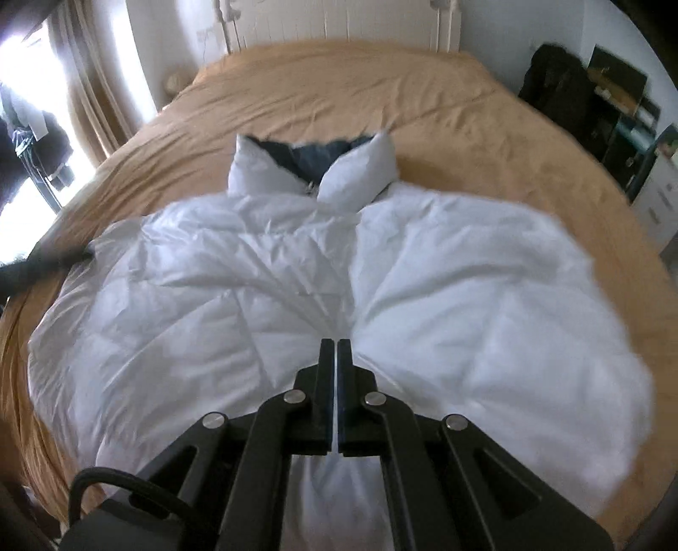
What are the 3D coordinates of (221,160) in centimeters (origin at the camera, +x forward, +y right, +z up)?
(38.2, -19.0, 20.6)

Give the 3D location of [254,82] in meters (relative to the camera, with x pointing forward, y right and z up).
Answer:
(0.760, -0.308, 0.770)

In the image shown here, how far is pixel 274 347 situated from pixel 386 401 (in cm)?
12.0

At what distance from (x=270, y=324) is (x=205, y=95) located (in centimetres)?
109.8

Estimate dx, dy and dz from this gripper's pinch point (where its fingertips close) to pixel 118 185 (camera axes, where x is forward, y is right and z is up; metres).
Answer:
(0.314, -0.525, 0.269)

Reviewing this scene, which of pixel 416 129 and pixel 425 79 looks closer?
pixel 416 129

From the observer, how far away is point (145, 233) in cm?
28.4

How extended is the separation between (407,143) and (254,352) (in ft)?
1.276

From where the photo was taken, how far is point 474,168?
33.2cm

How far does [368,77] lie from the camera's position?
65.1 cm

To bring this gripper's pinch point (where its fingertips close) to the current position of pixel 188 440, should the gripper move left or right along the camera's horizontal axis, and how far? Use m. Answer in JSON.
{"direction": "left", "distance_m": 0.042}

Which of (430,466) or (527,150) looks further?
(527,150)

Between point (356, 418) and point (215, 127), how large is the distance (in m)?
0.690

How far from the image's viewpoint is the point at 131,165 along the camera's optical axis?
1.625 feet

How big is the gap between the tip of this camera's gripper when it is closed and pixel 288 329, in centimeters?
6.9

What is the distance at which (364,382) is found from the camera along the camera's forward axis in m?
0.090

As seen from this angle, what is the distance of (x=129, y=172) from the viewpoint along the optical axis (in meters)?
0.471

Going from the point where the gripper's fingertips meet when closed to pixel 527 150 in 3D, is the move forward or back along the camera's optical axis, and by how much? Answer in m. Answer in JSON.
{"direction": "forward", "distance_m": 0.255}

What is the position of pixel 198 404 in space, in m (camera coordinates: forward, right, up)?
(0.155, -0.096, -0.087)

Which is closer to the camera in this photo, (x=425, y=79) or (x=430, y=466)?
(x=430, y=466)

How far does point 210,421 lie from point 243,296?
0.494 ft

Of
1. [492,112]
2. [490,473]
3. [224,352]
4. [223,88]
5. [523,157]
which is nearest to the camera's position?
[490,473]

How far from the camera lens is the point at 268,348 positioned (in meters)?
0.180

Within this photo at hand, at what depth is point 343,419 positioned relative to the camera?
0.241 ft

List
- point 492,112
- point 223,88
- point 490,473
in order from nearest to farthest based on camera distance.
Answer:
1. point 490,473
2. point 492,112
3. point 223,88

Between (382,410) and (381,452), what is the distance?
14mm

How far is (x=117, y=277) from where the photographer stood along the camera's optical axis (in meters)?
0.240
